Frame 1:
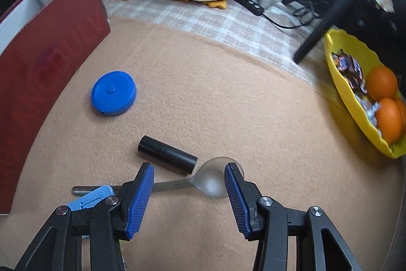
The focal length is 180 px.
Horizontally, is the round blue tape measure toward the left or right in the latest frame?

Left.

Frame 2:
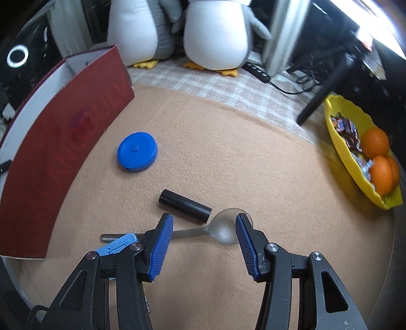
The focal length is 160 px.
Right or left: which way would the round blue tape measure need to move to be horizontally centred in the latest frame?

Right.

